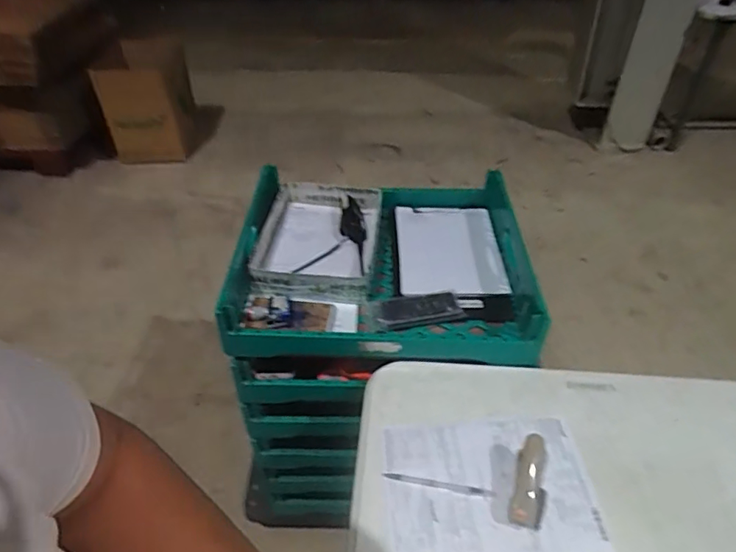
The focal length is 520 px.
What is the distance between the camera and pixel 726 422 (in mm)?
818

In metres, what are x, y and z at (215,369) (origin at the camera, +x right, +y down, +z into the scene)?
(-0.534, 0.325, 1.816)

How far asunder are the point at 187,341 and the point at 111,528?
176.3 centimetres

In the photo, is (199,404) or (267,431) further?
(199,404)

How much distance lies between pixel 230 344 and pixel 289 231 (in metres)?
0.369

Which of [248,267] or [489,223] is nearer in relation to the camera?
[248,267]

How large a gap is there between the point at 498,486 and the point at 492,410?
5.18 inches

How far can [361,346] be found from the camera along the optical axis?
2.976 feet

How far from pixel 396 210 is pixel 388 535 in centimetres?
74.6

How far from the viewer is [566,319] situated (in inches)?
86.30

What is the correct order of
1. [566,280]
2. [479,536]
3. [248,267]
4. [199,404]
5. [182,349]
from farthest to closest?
[566,280]
[182,349]
[199,404]
[248,267]
[479,536]

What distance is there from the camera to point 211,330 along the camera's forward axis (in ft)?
6.587

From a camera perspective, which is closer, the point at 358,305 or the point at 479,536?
the point at 479,536

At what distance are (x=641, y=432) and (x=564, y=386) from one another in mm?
128

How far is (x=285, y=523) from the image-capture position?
4.623 feet

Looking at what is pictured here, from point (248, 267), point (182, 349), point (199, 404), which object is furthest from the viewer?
point (182, 349)

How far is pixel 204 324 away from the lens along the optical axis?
2055 millimetres

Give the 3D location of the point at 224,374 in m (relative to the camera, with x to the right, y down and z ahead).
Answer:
(-0.499, 0.345, 1.811)

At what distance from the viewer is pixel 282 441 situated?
1.111 m

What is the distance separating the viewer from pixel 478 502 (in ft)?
2.387

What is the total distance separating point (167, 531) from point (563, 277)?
217.6 centimetres

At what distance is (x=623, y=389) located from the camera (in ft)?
2.840

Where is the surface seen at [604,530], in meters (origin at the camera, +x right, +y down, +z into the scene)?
(0.320, 0.344, 0.704)
